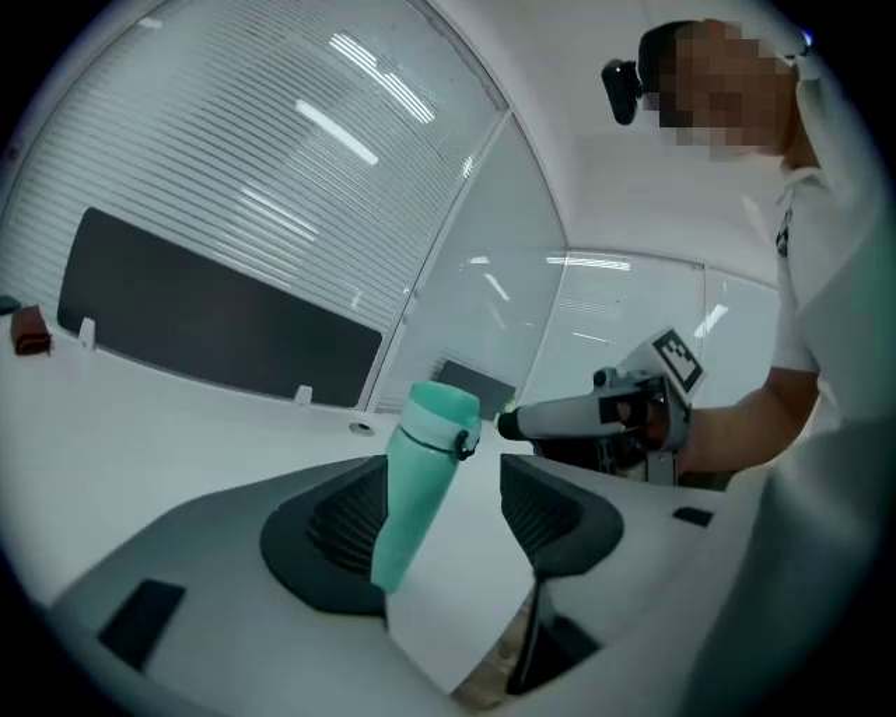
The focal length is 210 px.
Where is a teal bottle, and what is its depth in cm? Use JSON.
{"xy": [437, 432], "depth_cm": 14.1}
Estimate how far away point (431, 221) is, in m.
0.65
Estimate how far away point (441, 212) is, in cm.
66.3
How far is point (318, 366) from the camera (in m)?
0.48
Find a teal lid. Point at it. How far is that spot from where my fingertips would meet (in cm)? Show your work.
Where the fingertips would meet: at (462, 453), depth ≈ 11.0 cm
Teal lid: at (440, 399), depth ≈ 15.2 cm
Forward = object depth − fingertip depth = 15.2 − 11.0 = 4.2 cm
Right of the fingertips ≈ -1.3 cm
Down from the fingertips ≈ -2.1 cm
Straight-line distance = √(forward² + right² + down²) = √(4.2² + (-1.3)² + (-2.1)²) = 4.9 cm
